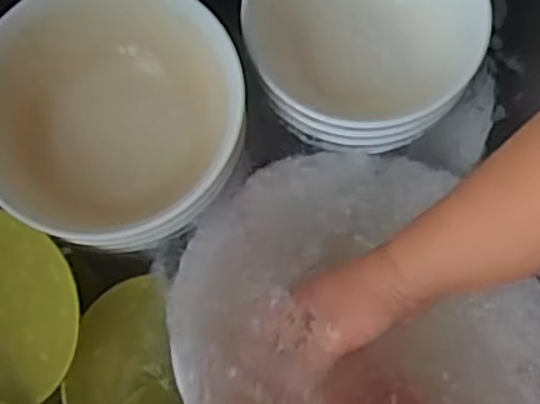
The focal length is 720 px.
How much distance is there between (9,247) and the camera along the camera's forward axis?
0.522 m

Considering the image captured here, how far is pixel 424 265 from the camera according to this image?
457 millimetres

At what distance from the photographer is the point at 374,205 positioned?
22.42 inches

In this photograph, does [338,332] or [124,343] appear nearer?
[338,332]

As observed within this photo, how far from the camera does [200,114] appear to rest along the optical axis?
0.575 m

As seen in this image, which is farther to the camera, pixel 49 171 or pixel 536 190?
pixel 49 171

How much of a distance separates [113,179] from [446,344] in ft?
0.939

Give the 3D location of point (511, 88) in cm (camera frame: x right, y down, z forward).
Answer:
(19.3, -9.1, 59.1)

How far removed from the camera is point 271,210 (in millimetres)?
563

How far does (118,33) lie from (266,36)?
12.8cm

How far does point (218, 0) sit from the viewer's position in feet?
2.339

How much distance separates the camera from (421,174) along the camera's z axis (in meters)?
0.588

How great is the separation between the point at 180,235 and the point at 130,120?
0.359ft

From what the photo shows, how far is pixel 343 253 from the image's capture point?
559 mm

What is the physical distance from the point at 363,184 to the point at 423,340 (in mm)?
131

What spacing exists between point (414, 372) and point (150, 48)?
1.031 feet

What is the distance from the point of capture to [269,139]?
1.917ft

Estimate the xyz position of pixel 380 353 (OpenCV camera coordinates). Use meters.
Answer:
(0.079, 0.109, 0.522)

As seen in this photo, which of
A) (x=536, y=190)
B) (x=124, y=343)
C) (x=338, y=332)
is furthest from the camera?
(x=124, y=343)

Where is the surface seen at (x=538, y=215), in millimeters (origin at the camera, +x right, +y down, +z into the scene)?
(146, 8, 403)

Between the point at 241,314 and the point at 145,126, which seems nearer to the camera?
the point at 241,314

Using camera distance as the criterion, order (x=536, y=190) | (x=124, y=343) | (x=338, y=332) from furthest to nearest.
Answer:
(x=124, y=343)
(x=338, y=332)
(x=536, y=190)

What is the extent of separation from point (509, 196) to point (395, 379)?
0.173 meters
